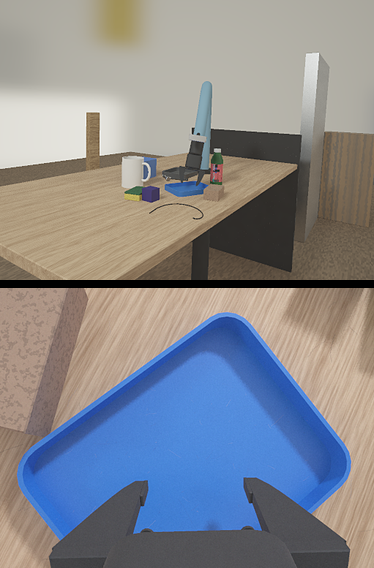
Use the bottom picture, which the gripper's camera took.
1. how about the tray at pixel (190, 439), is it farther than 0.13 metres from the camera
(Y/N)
Y
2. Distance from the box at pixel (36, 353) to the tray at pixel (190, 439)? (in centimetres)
9.6 centimetres
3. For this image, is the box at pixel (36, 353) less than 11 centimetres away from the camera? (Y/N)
N
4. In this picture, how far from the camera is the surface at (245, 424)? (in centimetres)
19.7 centimetres
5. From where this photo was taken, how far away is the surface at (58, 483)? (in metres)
0.181 metres
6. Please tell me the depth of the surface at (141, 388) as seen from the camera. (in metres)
0.191 metres
